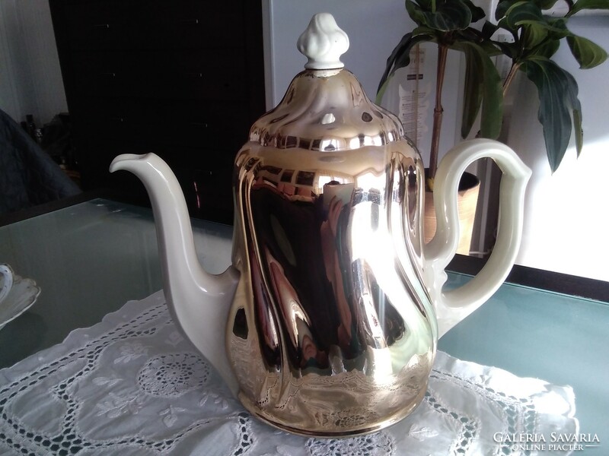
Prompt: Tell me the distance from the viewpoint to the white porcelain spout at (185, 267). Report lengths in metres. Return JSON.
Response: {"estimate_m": 0.423}

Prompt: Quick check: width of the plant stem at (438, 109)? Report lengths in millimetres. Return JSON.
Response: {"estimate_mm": 10}

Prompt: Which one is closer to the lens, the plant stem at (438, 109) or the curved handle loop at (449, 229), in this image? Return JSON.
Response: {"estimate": "curved handle loop"}

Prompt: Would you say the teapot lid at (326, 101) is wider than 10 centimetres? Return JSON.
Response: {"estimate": false}

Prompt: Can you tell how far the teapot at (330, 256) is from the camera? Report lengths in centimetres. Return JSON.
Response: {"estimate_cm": 39.3}

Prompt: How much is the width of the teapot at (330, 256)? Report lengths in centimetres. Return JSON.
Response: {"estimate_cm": 22.4}

